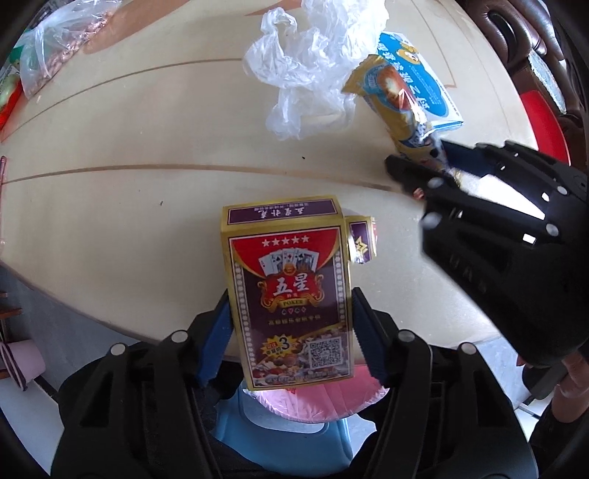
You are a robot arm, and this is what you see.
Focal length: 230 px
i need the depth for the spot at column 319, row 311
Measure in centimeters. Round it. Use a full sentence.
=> Along the camera's viewing axis, the spot at column 319, row 311 is 10 centimeters out.
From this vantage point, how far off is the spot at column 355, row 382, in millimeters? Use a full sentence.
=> In this image, the depth of the spot at column 355, row 382 is roughly 375 millimeters.
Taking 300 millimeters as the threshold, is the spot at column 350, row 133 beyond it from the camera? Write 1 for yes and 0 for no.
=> 0
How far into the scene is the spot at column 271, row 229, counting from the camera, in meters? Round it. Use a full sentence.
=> Seen from the camera, the spot at column 271, row 229 lies at a depth of 0.10 meters.
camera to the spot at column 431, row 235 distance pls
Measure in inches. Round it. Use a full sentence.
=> The camera is separated from the spot at column 431, row 235 by 3 inches.
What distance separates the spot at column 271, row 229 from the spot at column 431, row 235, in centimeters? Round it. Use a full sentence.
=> The real-world distance between the spot at column 271, row 229 and the spot at column 431, row 235 is approximately 7 centimeters.
